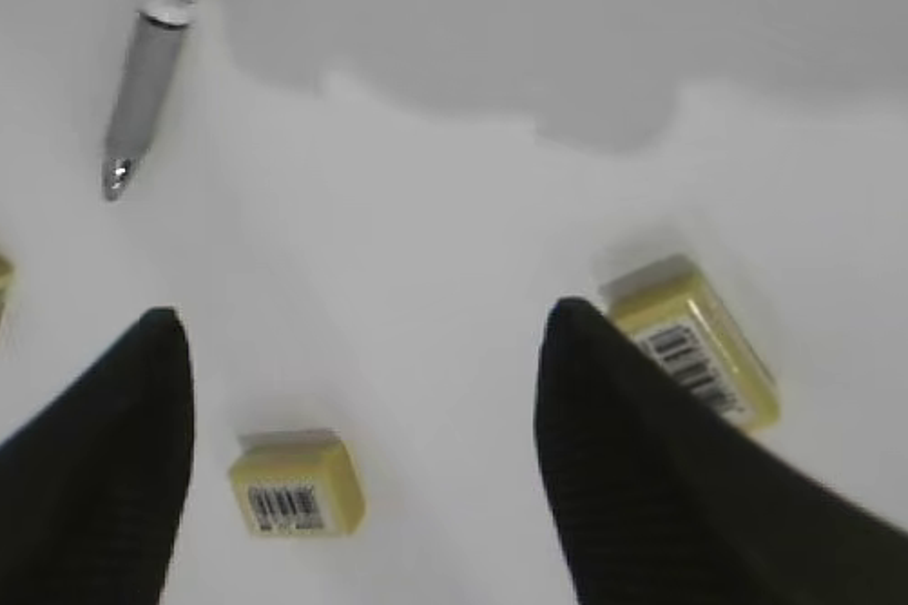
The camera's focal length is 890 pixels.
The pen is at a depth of 21.4 centimeters.
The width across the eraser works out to 3.5 centimeters.
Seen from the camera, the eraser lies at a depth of 23.1 centimeters.
